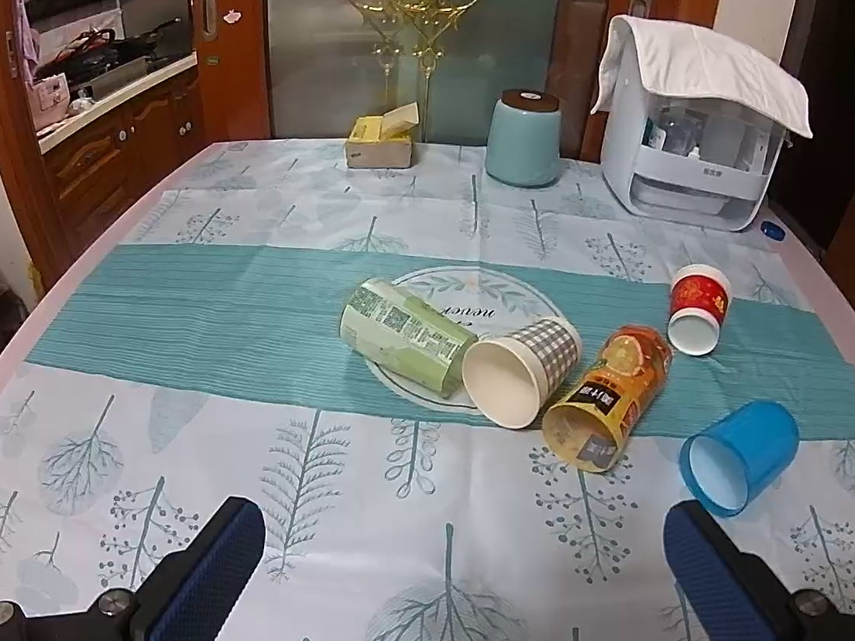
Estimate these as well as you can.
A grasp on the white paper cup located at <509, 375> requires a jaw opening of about 0.064 m.
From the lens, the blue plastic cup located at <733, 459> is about 0.310 m away.
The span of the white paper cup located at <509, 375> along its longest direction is 0.099 m.
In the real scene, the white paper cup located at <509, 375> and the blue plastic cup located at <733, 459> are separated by 0.186 m, point to point.
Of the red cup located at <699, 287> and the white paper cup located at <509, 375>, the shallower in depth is the white paper cup.
